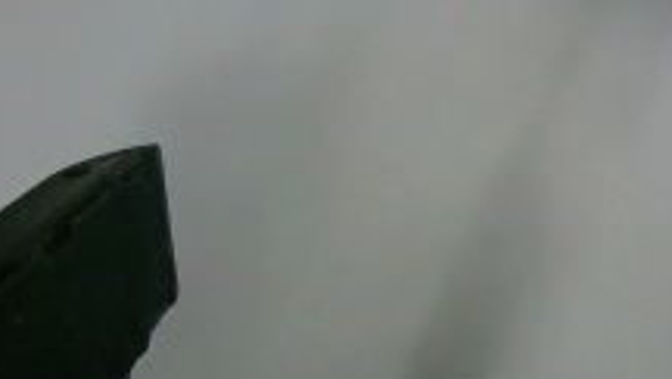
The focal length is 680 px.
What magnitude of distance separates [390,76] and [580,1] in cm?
7.6

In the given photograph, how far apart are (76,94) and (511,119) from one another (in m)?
0.139

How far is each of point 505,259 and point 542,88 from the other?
0.061 metres

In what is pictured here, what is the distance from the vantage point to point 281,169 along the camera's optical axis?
8.39 inches

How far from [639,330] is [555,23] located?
10.8 centimetres

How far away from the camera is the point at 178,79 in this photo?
0.742ft

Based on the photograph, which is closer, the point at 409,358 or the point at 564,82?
the point at 409,358

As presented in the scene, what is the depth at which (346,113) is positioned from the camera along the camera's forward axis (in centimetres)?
21.9

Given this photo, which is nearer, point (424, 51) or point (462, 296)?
point (462, 296)

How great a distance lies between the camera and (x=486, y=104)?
0.217 m

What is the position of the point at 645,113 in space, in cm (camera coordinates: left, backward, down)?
(-10.4, -21.3, -2.5)

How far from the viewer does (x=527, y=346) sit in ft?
0.622

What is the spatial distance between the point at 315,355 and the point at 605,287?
87 millimetres

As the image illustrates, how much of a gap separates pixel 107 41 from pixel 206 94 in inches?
1.53

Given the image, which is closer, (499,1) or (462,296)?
(462,296)

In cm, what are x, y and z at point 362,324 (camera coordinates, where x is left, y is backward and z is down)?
(-0.8, -19.5, 3.8)

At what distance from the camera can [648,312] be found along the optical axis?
0.191 metres

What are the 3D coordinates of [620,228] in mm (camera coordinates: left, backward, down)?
(-88, -200, 12)

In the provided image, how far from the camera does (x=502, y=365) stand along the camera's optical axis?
188mm

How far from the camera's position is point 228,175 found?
21.4cm

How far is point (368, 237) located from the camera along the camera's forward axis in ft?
0.668
